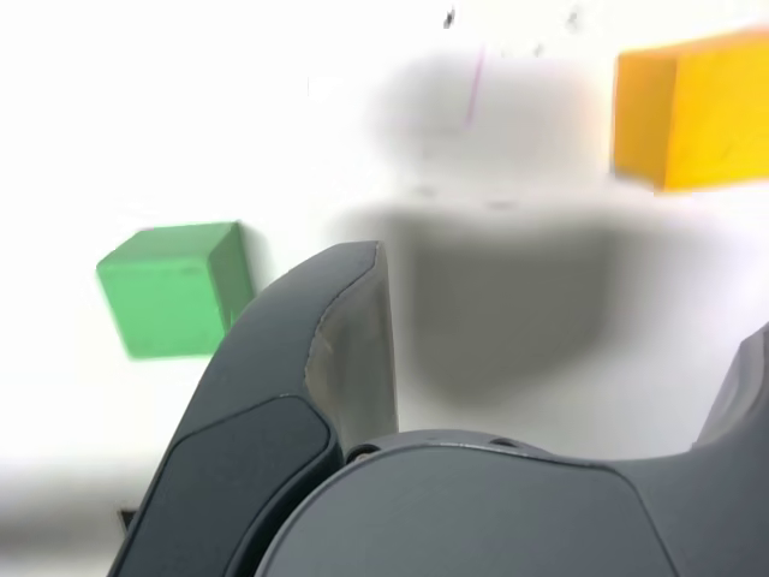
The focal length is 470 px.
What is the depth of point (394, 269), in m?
0.202
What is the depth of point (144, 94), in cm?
16.9
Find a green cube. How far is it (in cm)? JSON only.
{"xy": [176, 290], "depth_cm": 16.1}
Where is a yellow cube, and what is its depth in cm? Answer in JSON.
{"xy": [696, 111], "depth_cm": 13.7}
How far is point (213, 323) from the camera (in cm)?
16.7
